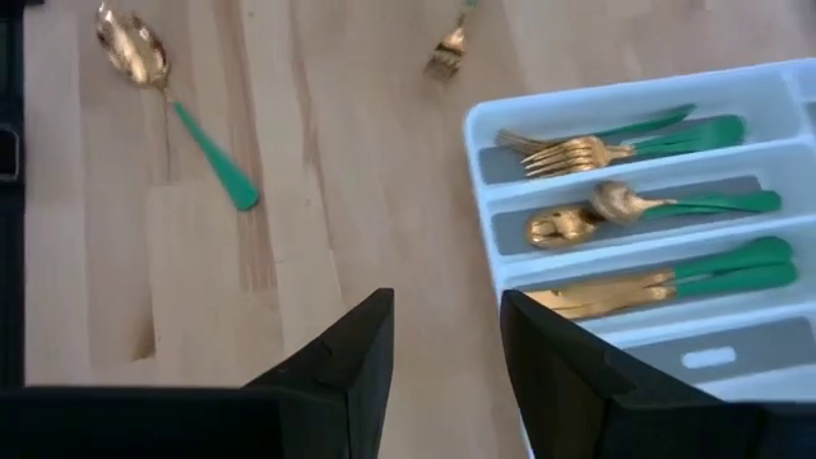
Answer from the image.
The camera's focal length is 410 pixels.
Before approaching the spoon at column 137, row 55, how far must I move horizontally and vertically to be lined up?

Adjust 23.5cm to the left and 7.3cm up.

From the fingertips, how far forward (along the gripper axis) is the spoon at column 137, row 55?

26.8cm along the approach axis.

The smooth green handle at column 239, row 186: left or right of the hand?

I'd say left.

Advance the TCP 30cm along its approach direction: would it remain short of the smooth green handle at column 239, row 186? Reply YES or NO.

NO

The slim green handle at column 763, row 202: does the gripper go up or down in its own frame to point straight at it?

To aim directly at the slim green handle at column 763, row 202, the end effector must shift, in its own frame, down.

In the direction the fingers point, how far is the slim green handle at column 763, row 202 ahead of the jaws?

The slim green handle at column 763, row 202 is 22.3cm ahead.

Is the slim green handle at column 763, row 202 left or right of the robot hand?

I'd say right.

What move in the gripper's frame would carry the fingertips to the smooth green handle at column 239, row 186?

Shift 14.7cm to the left, 2.6cm down and 22.3cm forward.

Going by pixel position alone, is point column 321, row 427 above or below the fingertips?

In the image, point column 321, row 427 is below the fingertips.

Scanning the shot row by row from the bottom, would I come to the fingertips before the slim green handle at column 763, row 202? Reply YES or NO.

YES.

